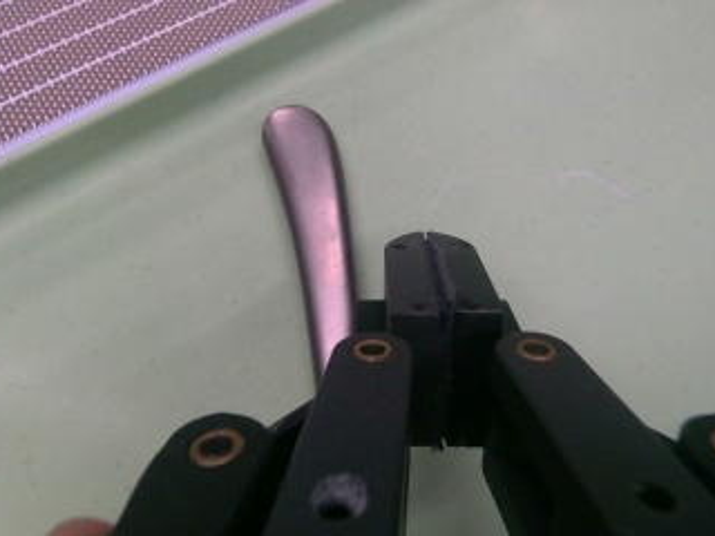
Q1. Which lies at a shorter distance from the camera: the spot at pixel x=568, y=389 or the spot at pixel x=696, y=405? Tell me briefly.
A1. The spot at pixel x=568, y=389, by the look of it.

Q2. Depth of the metal utensil handle located at x=313, y=213 from the viewer? Tell me briefly.
A2. Roughly 12.5 centimeters from the viewpoint.

Q3. Could you estimate how far the spot at pixel x=684, y=286 is from the camera? Tell me briefly.
A3. 12.1 centimeters.

Q4. Is the spot at pixel x=56, y=320 set back farther from the camera than the spot at pixel x=546, y=115?
A4. no

Q5. Find the distance between the spot at pixel x=99, y=146 and the camera. Tell me briefly.
A5. It's 13.0 centimeters away.

Q6. The spot at pixel x=568, y=389 from the metal utensil handle located at x=313, y=213, distance? Tell me briefly.
A6. Around 7.9 centimeters.

Q7. The spot at pixel x=92, y=403: less than 30 centimeters from camera?
A7. yes

